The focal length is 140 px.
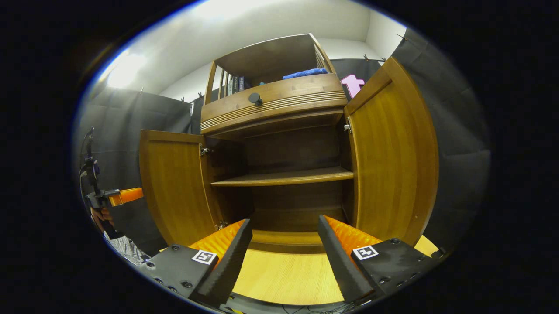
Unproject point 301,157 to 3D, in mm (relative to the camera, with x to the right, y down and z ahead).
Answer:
(127, -18, 809)

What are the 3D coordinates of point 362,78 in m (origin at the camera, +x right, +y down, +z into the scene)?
(0.784, -0.887, 0.940)

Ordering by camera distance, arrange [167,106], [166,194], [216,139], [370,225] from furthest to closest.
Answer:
1. [167,106]
2. [216,139]
3. [166,194]
4. [370,225]

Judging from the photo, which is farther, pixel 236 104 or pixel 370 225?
pixel 236 104

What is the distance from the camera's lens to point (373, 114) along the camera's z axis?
0.686 ft

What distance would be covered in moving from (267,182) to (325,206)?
0.502 metres

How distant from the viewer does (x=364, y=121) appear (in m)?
0.262

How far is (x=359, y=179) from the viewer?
0.329 m

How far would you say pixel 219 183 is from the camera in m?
0.531

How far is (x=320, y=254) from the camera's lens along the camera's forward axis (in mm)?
400

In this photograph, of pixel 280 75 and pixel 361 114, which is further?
pixel 280 75

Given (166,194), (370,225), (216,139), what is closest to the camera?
(370,225)

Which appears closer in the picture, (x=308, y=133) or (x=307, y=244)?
(x=307, y=244)

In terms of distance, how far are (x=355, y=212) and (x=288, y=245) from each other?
338 millimetres

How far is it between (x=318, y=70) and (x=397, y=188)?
49.4cm

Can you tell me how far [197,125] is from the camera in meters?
1.081

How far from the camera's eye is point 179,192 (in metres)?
0.398

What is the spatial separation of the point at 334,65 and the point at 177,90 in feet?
7.440

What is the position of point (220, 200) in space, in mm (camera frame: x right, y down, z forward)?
(-282, 215, 595)

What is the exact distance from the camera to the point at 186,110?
1068mm

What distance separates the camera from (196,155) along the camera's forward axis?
0.506 meters

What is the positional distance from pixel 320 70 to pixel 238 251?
587mm

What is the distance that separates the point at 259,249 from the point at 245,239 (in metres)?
0.508
